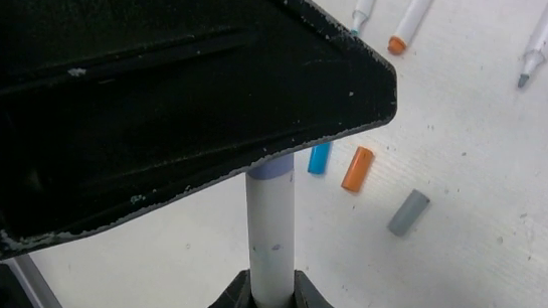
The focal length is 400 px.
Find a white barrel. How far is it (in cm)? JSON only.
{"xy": [270, 234], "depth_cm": 10.4}
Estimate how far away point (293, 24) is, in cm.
7.1
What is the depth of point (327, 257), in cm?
27.9
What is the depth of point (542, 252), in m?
0.22
